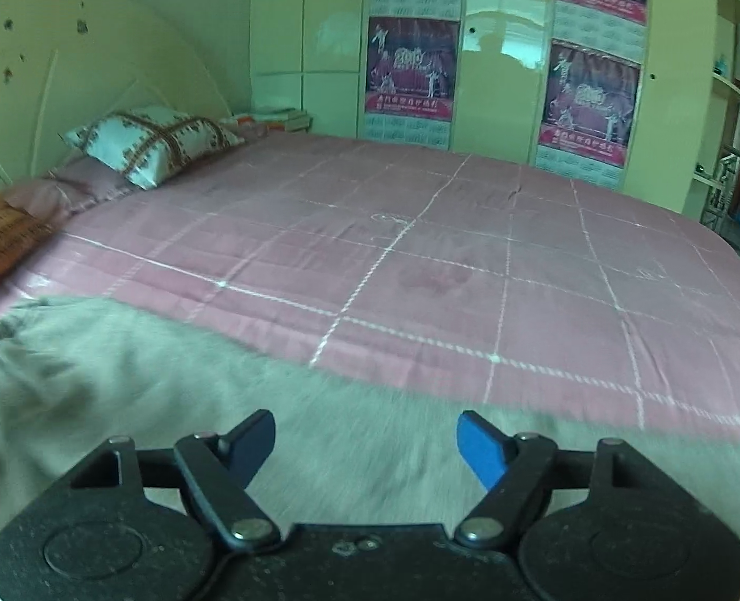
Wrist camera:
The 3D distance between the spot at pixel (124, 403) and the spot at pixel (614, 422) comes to 0.40 m.
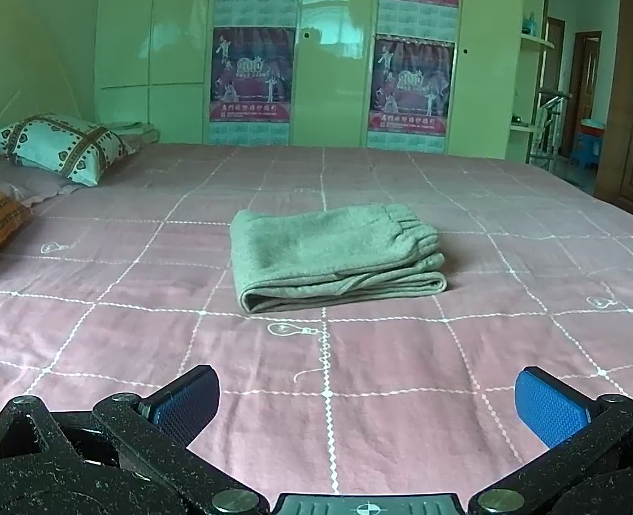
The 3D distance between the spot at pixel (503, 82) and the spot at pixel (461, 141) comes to 0.37 m.
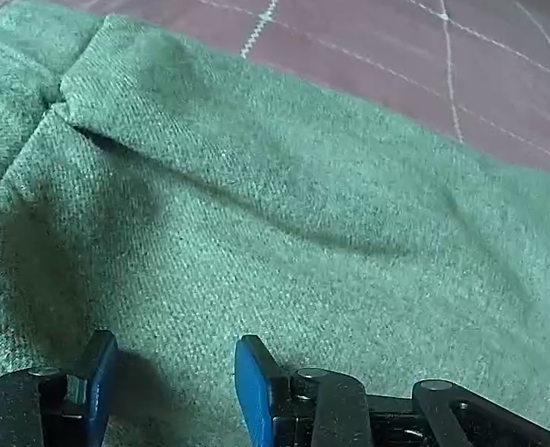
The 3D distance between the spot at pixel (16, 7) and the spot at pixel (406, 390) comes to 0.21 m.
